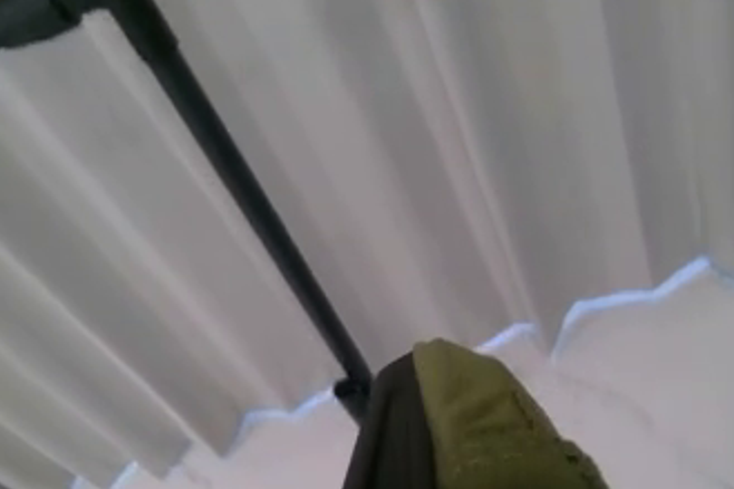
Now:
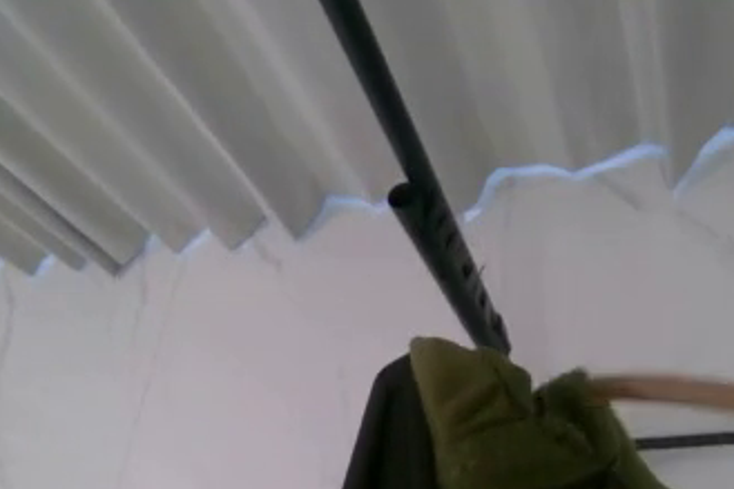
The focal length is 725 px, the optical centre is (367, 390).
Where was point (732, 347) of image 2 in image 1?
[636, 477]
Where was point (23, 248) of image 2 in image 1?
out of view
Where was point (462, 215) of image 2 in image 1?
hidden
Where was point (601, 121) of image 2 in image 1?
[475, 310]
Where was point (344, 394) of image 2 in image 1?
out of view
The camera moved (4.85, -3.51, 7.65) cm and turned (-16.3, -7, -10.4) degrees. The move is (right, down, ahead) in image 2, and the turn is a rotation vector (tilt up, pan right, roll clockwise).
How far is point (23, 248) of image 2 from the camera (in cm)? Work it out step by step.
Match in image 1: out of view, so can't triangulate
Depth by eye ~ 189.2 cm
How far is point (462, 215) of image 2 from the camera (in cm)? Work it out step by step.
Match in image 1: hidden, so can't triangulate
Depth by eye ~ 149.3 cm
